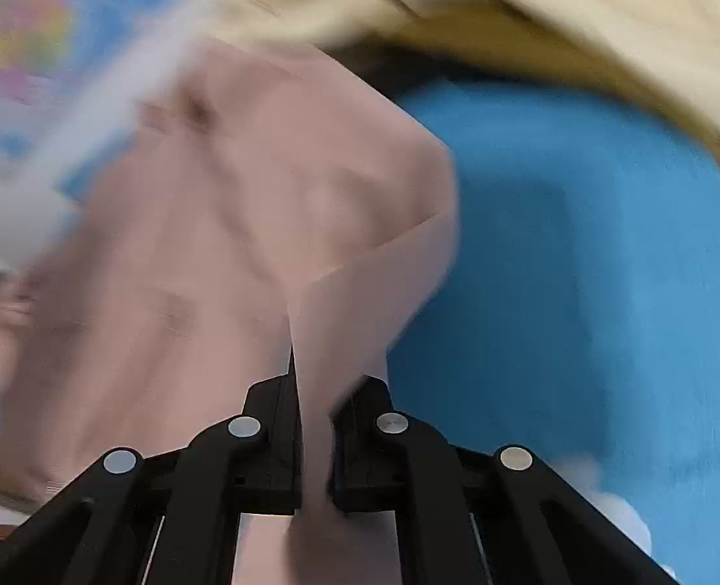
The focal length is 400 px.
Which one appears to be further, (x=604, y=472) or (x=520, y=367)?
(x=520, y=367)

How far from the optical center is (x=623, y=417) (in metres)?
0.12

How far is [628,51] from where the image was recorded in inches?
4.80

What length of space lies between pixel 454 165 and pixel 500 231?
5.3 centimetres

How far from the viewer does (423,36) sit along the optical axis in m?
0.19

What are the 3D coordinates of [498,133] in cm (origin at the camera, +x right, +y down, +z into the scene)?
(7.9, -8.5, 20.1)

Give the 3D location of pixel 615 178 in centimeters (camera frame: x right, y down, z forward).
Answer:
(12.1, -4.8, 15.5)

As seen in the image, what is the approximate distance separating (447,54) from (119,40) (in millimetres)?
427

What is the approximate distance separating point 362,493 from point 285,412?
2.6 cm

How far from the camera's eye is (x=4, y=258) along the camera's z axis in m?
1.09

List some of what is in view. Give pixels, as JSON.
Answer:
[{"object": "pink jacket", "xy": [247, 217]}]

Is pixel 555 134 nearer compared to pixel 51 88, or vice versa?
pixel 555 134

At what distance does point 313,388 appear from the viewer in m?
0.09

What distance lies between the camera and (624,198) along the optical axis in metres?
0.15

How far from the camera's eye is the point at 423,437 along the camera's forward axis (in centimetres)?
7.7

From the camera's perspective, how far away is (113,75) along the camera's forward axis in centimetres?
41.4

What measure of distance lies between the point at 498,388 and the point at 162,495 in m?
0.12

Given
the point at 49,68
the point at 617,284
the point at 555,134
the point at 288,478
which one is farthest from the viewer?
the point at 49,68
